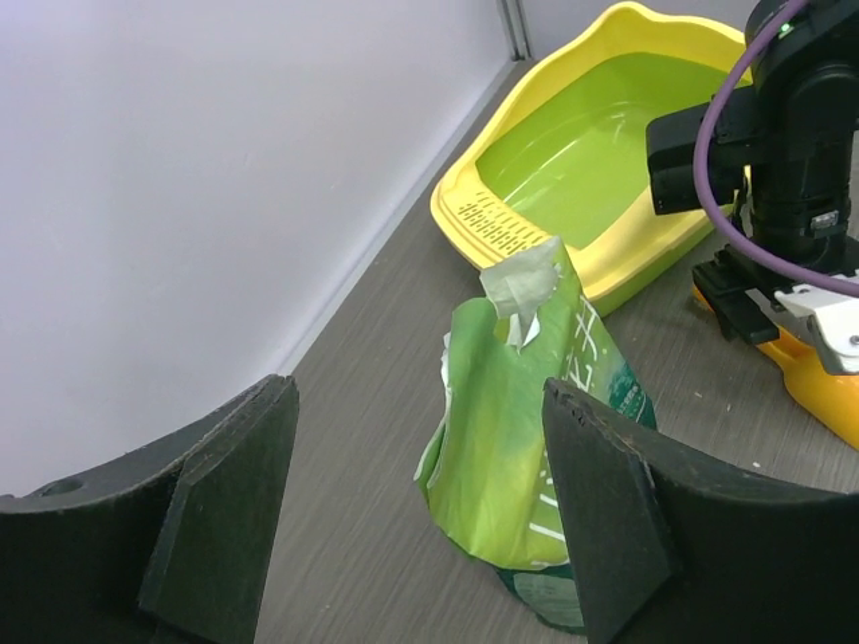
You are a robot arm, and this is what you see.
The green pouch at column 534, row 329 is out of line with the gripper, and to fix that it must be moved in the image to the left.
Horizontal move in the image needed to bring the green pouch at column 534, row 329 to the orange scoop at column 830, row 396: right.
